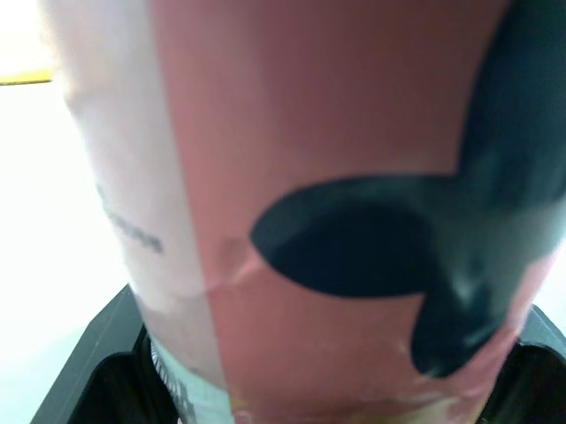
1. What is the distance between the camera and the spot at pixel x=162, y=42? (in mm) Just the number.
39
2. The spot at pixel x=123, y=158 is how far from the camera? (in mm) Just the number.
47
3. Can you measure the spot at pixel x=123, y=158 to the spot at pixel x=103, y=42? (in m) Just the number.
0.014
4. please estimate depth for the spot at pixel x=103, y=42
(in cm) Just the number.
4.1
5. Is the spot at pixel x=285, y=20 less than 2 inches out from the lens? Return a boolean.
True
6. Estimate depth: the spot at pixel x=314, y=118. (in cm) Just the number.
4.0
